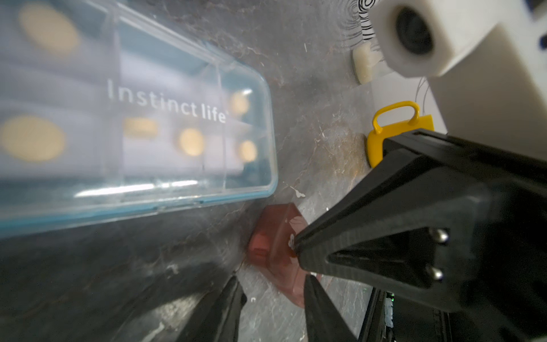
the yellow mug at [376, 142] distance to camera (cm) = 33.5
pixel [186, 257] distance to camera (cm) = 8.6
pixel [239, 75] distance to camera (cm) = 10.1
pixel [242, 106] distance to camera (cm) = 10.9
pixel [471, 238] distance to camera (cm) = 7.6
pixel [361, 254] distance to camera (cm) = 10.8
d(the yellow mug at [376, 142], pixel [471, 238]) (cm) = 29.0
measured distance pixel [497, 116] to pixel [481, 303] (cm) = 7.6
